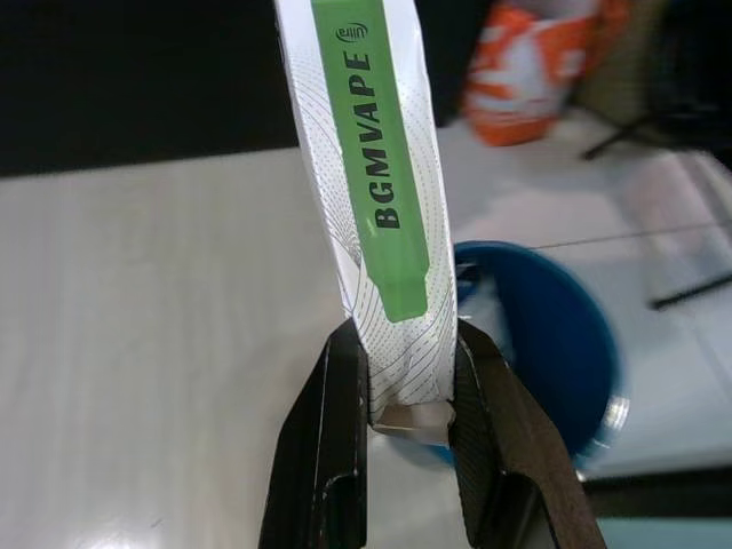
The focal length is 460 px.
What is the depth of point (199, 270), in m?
0.80
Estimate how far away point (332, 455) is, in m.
0.07
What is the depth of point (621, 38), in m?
0.88
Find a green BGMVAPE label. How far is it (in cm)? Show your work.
Pixel: (351, 25)
Edge pixels: (344, 163), (407, 151)
Apparent size = √((407 - 344)² + (163 - 151)²) = 64 px
Physical size ≈ 1.3 cm
Distance from the camera = focal length × physical size / apparent size = 460 × 1.3 / 64 = 9.3 cm
